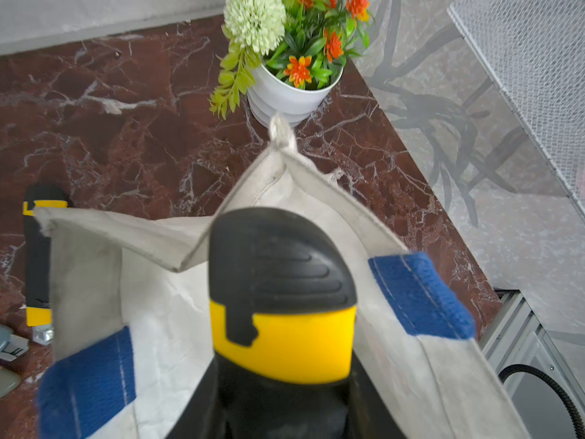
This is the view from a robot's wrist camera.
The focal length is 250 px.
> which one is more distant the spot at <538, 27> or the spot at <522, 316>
spot at <522, 316>
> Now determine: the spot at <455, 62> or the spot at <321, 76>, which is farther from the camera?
spot at <455, 62>
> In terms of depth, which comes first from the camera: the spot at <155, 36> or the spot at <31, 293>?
spot at <31, 293>
